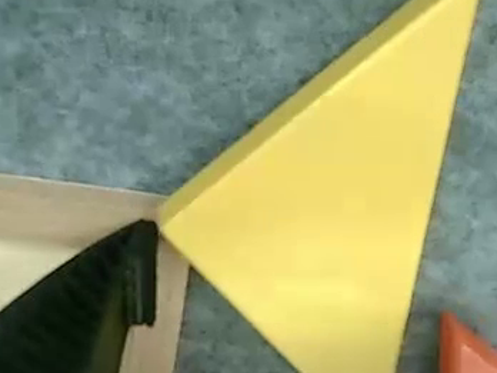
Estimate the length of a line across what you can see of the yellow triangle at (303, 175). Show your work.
True span ~ 4.0 cm
Edge pixels: (218, 157), (430, 204)
Span in pixels = sqrt((430 - 218)**2 + (204 - 157)**2) = 217 px
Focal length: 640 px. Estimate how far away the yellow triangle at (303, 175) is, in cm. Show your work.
Distance from the camera = focal length * true span / span in pixels = 640 * 4.0 / 217 = 11.8 cm
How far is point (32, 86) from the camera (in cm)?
12.0
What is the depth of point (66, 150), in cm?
12.4
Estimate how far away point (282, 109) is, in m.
0.117
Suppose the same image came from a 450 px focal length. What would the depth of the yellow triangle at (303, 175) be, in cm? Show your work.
Distance from the camera = focal length * true span / span in pixels = 450 * 4.0 / 217 = 8.3 cm
